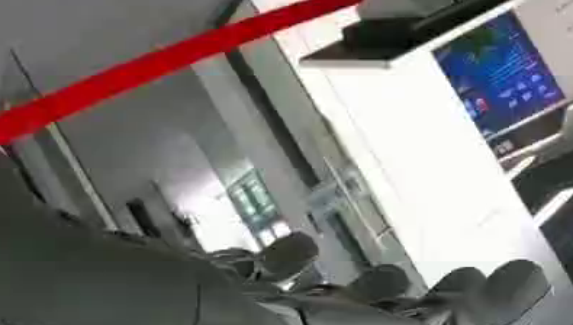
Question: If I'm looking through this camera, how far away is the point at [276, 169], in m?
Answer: roughly 4.017 metres

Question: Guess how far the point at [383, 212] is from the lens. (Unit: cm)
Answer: roughly 336.6 centimetres

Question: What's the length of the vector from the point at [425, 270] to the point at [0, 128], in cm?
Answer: roughly 265.1 centimetres

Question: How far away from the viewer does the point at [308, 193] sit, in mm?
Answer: roughly 3921 millimetres

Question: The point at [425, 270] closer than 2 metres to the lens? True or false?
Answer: false

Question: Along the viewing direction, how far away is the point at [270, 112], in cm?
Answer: roughly 404.2 centimetres

